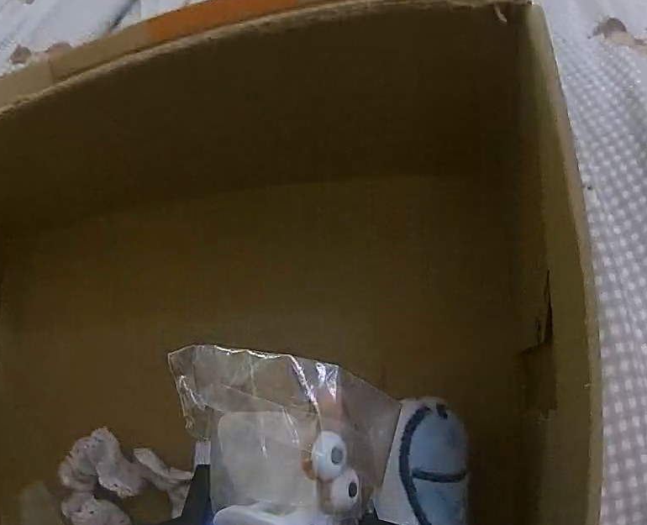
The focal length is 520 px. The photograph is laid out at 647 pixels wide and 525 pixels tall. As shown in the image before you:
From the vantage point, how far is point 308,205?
0.736 feet

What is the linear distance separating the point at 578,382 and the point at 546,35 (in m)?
0.08

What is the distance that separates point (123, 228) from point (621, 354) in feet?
0.78

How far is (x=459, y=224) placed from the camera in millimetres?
206

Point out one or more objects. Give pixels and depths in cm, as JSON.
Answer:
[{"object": "crumpled patterned cloth", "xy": [105, 477], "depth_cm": 20.0}, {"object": "open cardboard box", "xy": [562, 207], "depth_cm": 10.7}, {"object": "light blue plush", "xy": [431, 467], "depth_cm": 14.7}]

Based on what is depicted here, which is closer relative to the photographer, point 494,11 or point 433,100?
point 494,11

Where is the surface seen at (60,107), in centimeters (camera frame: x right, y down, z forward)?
(-8.5, -5.5, 15.2)

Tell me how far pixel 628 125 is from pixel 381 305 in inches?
7.22

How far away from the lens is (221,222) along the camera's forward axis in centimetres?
23.3

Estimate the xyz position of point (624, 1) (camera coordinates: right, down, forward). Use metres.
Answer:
(0.247, -0.226, 0.334)

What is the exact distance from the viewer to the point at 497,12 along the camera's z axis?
0.380 ft

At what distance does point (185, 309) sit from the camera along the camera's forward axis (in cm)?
22.7

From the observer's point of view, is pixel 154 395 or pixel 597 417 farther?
pixel 154 395

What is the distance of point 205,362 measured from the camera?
0.348 ft

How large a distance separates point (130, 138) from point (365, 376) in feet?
0.42

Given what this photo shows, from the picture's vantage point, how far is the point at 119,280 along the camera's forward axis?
0.792ft

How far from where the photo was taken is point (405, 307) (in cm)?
20.3

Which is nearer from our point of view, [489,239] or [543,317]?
[543,317]
